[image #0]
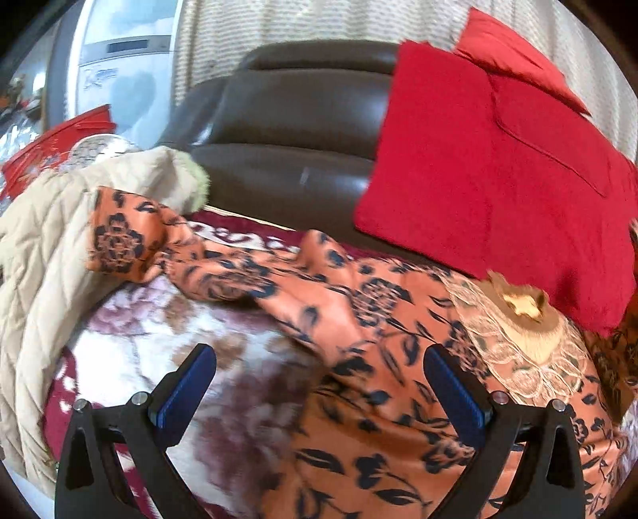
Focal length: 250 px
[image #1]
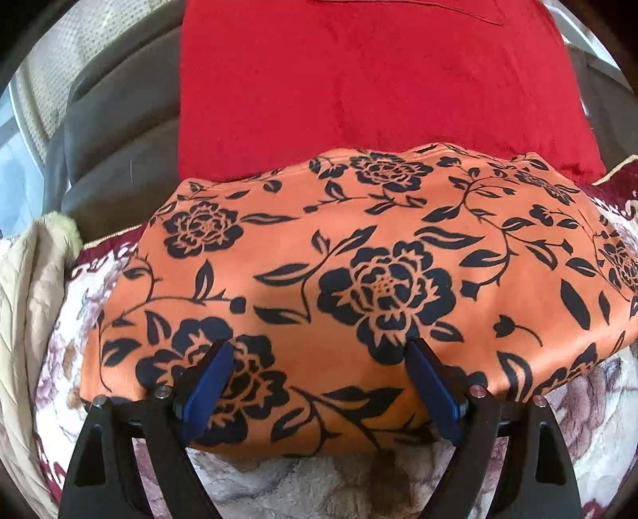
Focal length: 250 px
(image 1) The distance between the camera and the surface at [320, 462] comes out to 0.096m.
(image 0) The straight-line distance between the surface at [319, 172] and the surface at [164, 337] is 0.350m.
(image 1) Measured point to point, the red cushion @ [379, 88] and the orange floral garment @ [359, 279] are 0.293m apart.
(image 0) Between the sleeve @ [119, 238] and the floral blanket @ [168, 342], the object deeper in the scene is the sleeve.
